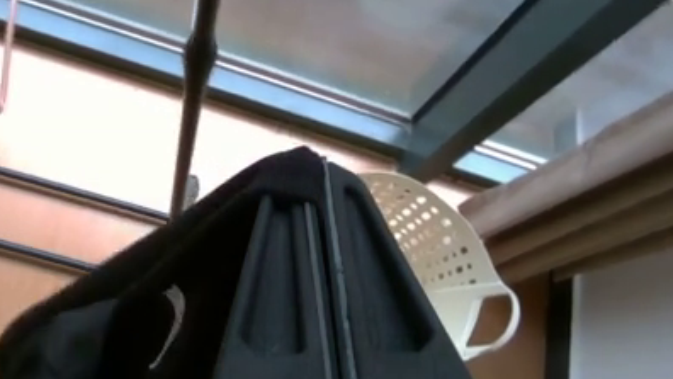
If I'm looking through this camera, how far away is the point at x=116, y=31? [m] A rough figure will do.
1.36 m
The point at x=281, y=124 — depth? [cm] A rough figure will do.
145 cm
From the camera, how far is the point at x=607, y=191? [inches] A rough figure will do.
40 in
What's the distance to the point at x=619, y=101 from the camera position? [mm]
1213 mm
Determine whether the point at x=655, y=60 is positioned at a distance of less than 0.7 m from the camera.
No
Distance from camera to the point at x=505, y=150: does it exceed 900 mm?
Yes
